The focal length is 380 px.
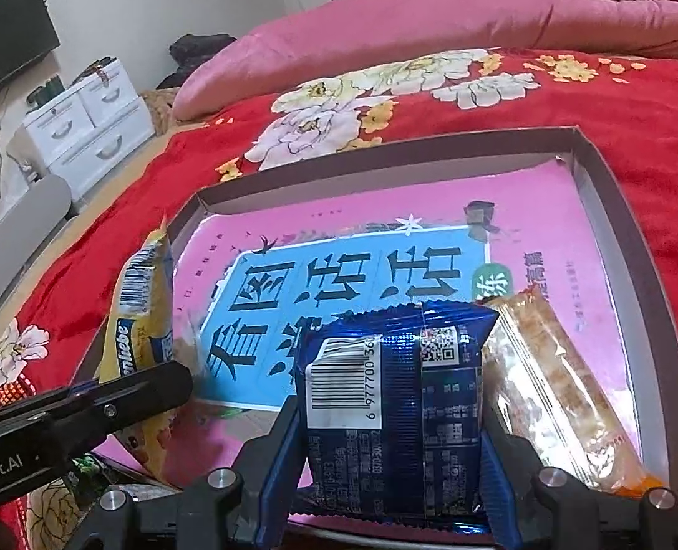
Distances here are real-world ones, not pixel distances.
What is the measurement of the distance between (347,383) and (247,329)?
12.2cm

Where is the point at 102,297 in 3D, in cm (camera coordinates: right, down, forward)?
(-22.6, 1.6, 31.4)

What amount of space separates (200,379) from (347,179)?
0.17 m

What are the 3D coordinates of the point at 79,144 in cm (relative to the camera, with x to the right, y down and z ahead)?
(-104.5, -53.0, 120.4)

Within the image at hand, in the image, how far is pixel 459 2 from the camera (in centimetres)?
49.3

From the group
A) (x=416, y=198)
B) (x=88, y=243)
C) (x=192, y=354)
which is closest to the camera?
(x=192, y=354)

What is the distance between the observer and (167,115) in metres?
1.52

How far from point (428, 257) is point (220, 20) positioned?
112.68 inches

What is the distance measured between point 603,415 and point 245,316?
0.19m

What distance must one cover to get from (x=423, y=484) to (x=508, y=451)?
26 mm

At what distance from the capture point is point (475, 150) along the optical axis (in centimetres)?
23.1

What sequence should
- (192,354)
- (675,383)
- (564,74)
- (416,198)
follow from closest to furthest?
(675,383) → (192,354) → (416,198) → (564,74)

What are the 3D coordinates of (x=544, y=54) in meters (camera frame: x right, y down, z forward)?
(0.237, -0.277, 0.360)

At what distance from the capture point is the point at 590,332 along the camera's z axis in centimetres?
13.3

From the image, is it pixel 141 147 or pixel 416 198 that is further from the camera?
pixel 141 147

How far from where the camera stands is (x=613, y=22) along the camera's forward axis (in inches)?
14.43

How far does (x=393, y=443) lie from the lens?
3.74 inches

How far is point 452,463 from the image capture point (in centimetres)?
9.0

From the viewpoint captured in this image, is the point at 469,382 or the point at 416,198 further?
the point at 416,198

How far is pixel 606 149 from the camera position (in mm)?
201

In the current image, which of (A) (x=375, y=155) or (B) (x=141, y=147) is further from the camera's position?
(B) (x=141, y=147)

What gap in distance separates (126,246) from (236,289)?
19.7 cm

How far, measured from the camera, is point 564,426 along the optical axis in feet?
0.30
